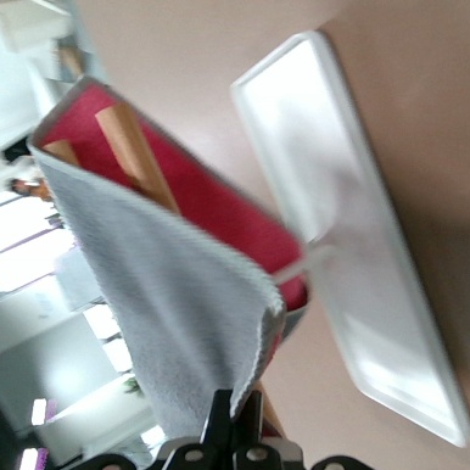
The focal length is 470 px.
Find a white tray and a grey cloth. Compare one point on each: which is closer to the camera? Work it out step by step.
White tray: at (294, 102), depth ≈ 25.6 cm
Grey cloth: at (199, 312), depth ≈ 18.1 cm
Comparison: 18.1 < 25.6
Closer to the camera: grey cloth
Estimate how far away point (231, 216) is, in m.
0.251
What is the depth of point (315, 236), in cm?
30.8
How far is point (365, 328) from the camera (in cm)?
30.7
